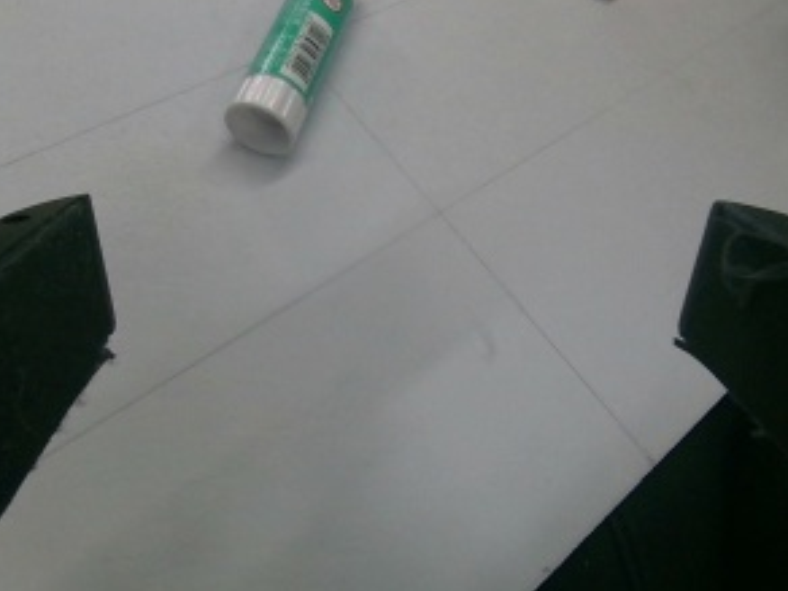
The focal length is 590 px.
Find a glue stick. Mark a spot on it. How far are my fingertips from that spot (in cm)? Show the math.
Where the fingertips would meet: pixel (382, 247), depth ≈ 10.8 cm
Glue stick: pixel (265, 114), depth ≈ 19.2 cm
Forward = object depth - fingertip depth = 19.2 - 10.8 = 8.4 cm
Right of the fingertips ≈ -3.4 cm
Down from the fingertips ≈ -4.7 cm
Distance = √(forward² + right² + down²) = √(8.4² + (-3.4)² + (-4.7)²) = 10.2 cm
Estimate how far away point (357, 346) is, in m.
0.185
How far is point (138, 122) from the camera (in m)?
0.208
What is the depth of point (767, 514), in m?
0.182
